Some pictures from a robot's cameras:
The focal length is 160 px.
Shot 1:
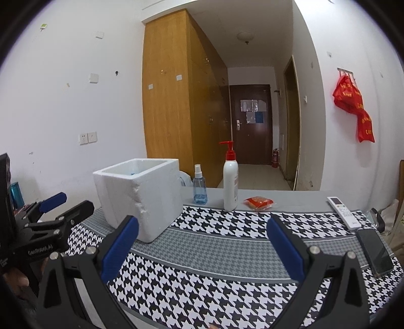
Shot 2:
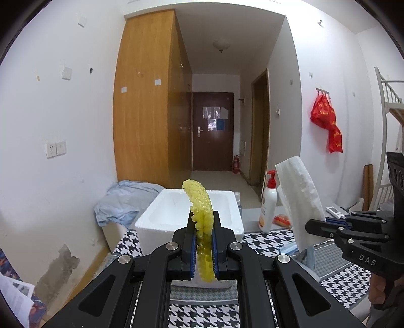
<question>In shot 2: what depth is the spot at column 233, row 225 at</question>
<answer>Depth: 23.8 centimetres.</answer>
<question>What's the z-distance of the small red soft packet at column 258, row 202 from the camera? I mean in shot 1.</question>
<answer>Around 43.1 centimetres.</answer>
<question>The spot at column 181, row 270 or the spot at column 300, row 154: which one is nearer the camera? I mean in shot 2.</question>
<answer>The spot at column 181, row 270.</answer>
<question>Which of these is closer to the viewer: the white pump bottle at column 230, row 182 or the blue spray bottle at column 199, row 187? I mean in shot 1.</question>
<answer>The white pump bottle, by the look of it.</answer>
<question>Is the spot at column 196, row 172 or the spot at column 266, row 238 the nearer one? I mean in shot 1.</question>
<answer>The nearer one is the spot at column 266, row 238.</answer>
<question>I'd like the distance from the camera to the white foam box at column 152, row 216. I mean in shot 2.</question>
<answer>Roughly 27.3 centimetres from the viewpoint.</answer>
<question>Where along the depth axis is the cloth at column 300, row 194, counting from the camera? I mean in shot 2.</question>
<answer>Its depth is about 15.3 centimetres.</answer>
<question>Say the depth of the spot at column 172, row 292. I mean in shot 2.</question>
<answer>The spot at column 172, row 292 sits about 25.3 centimetres away.</answer>
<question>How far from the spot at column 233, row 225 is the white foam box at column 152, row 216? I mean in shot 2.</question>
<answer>14.9 centimetres or so.</answer>
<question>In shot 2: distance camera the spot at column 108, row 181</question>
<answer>The spot at column 108, row 181 sits about 130.4 centimetres away.</answer>
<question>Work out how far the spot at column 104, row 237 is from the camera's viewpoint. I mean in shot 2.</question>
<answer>Somewhere near 115.5 centimetres.</answer>
